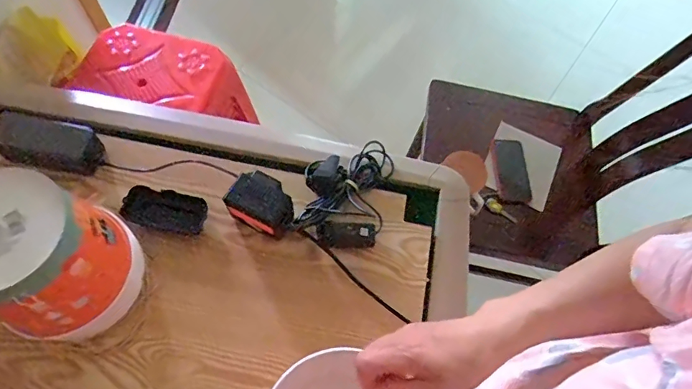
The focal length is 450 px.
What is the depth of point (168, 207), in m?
0.602
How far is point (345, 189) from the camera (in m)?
0.623
